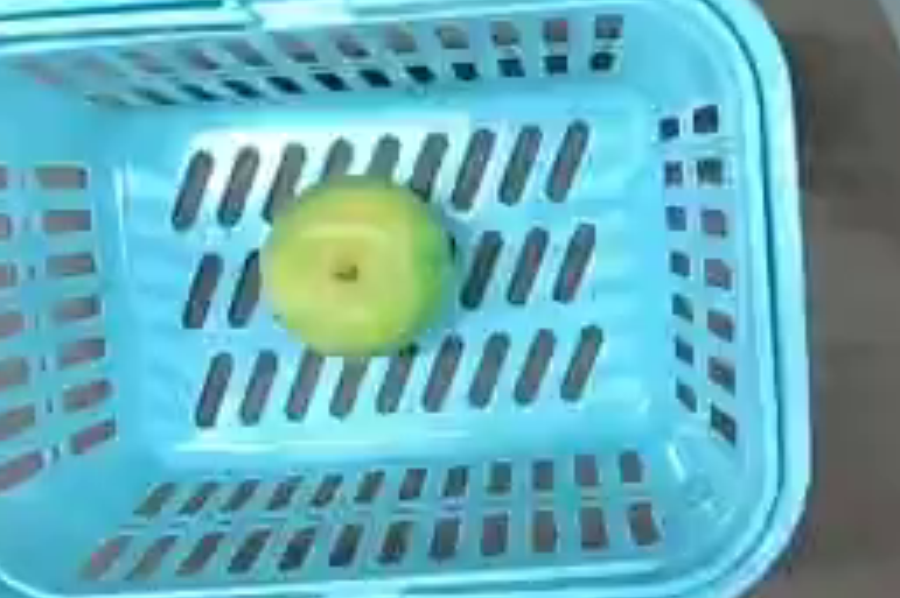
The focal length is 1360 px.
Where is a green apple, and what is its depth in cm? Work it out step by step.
Position in the image: (358, 267)
Opposite edges: (292, 333), (423, 202)
Span in pixels = sqrt((423 - 292)^2 + (333 - 202)^2) = 185 px
True span ≈ 7.8 cm
Depth = focal length * true span / span in pixels = 1360 * 7.8 / 185 = 57.3 cm
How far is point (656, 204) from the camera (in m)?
0.613
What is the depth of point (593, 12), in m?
0.476
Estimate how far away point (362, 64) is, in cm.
54.7
